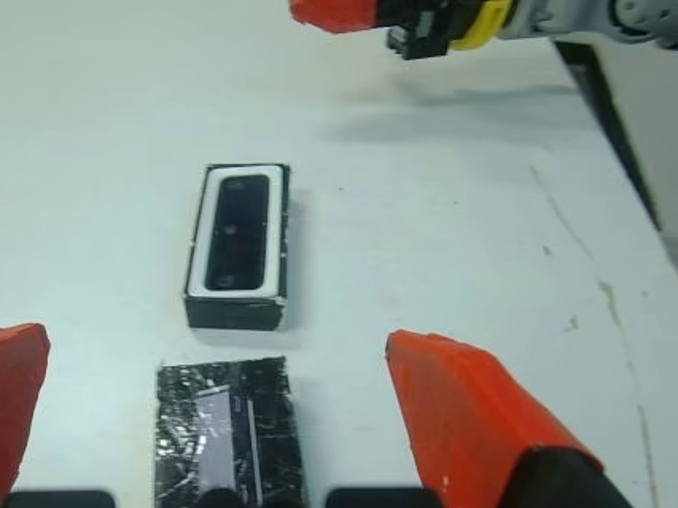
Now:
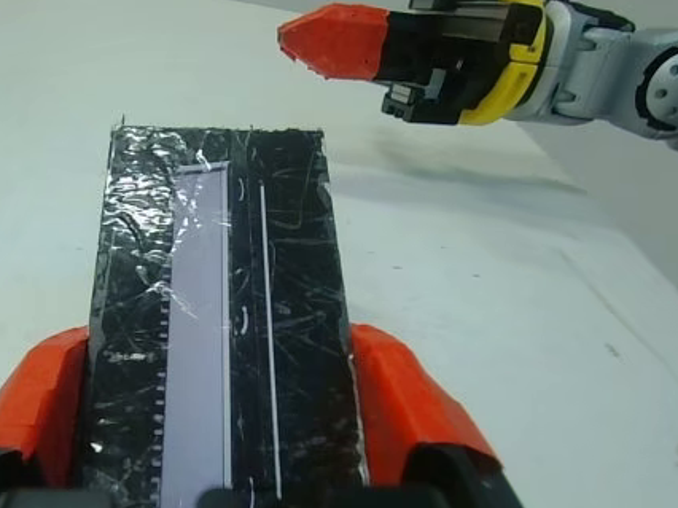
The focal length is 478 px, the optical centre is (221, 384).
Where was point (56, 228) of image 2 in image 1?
[144, 209]
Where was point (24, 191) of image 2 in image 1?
[118, 182]
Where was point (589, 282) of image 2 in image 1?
[550, 191]
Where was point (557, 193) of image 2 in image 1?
[552, 99]
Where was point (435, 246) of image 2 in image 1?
[422, 177]
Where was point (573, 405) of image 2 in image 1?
[498, 296]
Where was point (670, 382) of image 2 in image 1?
[588, 271]
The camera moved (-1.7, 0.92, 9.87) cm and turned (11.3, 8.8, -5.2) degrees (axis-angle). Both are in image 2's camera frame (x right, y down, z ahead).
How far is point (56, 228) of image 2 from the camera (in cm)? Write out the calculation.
Match in image 1: (144, 209)
Lens distortion: small
Without the rotation = (144, 209) rotated by (-11.3, -8.8, 5.2) degrees = (84, 297)
Parallax in y = 297 - 228 = 69 px
Pixels from centre = 297 - 384 = -87 px
Depth = (focal length · move down - pixels from centre · move ahead) / parallax = (478 · 0.92 - (-87) · 9.87) / 69 = (439.76 - (-858.69)) / 69 = 1298.45 / 69 = 18.8 cm
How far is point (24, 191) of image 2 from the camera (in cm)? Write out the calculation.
Match in image 1: (118, 182)
Lens distortion: small
Without the rotation = (118, 182) rotated by (-11.3, -8.8, 5.2) degrees = (62, 269)
Parallax in y = 269 - 191 = 78 px
Pixels from centre = 269 - 384 = -115 px
Depth = (focal length · move down - pixels from centre · move ahead) / parallax = (478 · 0.92 - (-115) · 9.87) / 78 = (439.76 - (-1135.05)) / 78 = 1574.81 / 78 = 20.2 cm
